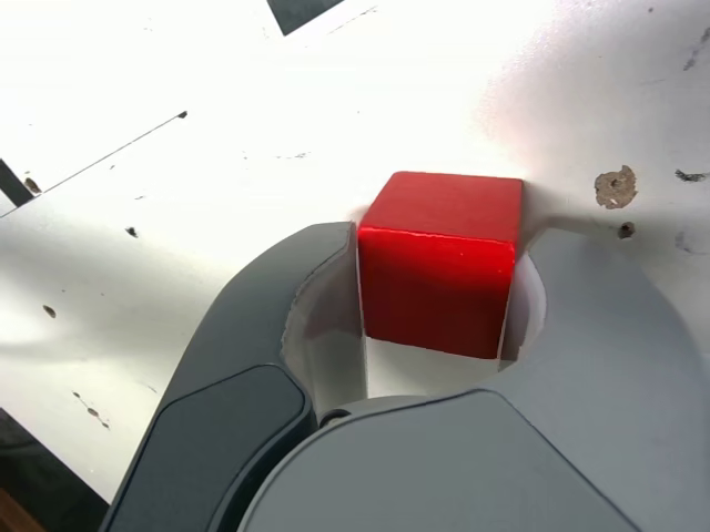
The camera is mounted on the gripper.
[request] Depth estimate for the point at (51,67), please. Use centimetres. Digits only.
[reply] 16.8
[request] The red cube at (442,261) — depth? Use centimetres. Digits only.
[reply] 10.9
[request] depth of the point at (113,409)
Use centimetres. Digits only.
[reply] 33.5
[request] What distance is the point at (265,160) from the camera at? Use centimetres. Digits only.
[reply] 15.9
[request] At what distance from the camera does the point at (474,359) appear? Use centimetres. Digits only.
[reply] 17.9
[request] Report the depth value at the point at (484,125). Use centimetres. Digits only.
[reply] 12.6
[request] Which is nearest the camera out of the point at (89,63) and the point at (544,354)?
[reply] point at (544,354)
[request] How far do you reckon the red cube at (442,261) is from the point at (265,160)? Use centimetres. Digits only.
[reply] 8.3
